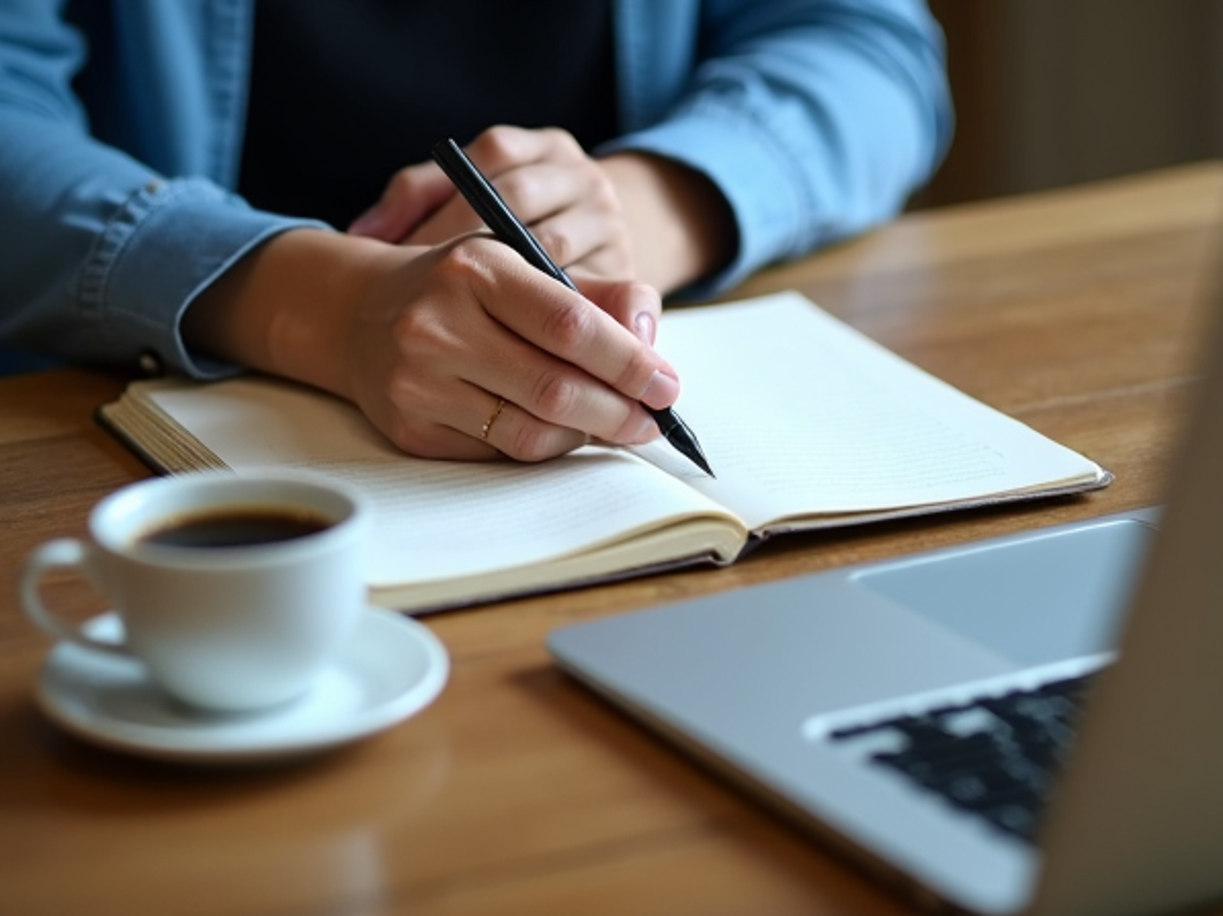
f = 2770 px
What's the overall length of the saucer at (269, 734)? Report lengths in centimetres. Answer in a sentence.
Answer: In real life, the saucer at (269, 734) is about 14 cm long.
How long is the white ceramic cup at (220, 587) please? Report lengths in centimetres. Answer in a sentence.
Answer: The actual length of the white ceramic cup at (220, 587) is close to 11 cm.
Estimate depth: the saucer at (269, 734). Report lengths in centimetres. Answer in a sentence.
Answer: The photo places the saucer at (269, 734) at a depth of 92 cm.
